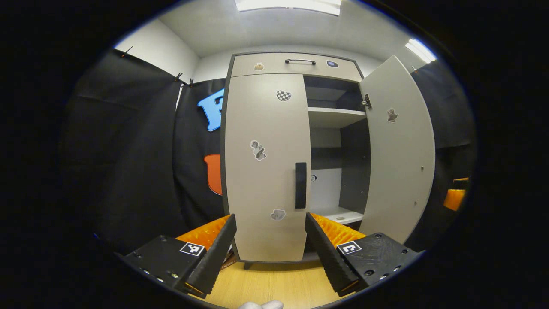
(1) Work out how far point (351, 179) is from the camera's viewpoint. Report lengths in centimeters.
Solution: Close to 53.3 cm.
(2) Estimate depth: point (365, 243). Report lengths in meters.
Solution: Looks like 0.061 m.
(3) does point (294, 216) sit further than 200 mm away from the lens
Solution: yes
